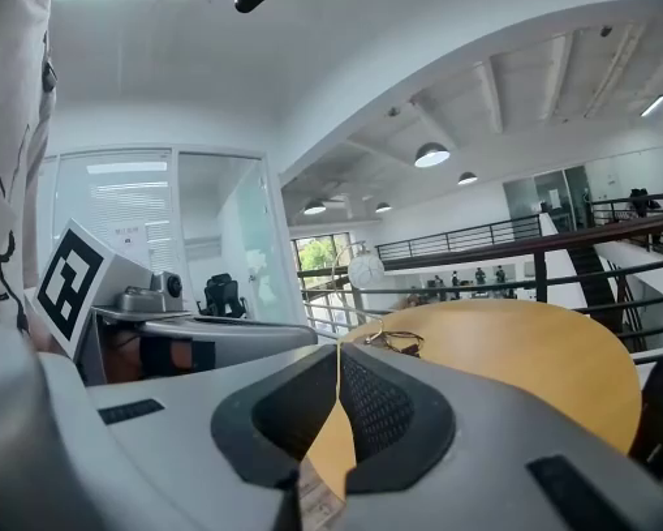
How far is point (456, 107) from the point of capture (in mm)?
2928

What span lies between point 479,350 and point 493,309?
1.089 feet

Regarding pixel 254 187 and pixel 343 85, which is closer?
pixel 343 85

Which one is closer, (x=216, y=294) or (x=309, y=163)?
(x=309, y=163)

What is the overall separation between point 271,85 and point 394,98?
58.91 inches

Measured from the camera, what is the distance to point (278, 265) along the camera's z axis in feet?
6.926

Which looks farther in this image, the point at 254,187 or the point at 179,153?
the point at 254,187

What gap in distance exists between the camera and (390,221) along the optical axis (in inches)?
255.30

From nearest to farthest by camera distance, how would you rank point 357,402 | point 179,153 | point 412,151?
point 357,402
point 179,153
point 412,151

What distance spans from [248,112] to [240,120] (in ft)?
0.568

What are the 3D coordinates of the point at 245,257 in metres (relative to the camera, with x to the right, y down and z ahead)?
(-1.277, -0.104, 2.798)

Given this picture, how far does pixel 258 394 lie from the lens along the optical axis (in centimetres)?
6.0

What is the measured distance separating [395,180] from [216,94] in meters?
5.297

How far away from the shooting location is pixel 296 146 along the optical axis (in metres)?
1.852

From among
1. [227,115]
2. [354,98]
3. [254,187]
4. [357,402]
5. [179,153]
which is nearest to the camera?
[357,402]

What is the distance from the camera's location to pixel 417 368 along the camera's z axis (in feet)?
0.244

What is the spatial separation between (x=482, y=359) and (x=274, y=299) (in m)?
2.215

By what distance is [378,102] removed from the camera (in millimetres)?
1157

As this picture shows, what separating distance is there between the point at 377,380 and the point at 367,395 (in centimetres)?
1.4

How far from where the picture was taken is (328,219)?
218.20 inches

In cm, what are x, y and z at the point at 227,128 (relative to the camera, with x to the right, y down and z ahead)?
(-112.6, -143.1, 167.2)

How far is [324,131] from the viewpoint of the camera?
153.2cm

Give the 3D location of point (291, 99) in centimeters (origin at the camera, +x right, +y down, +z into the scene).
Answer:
(-48.6, -190.1, 181.0)
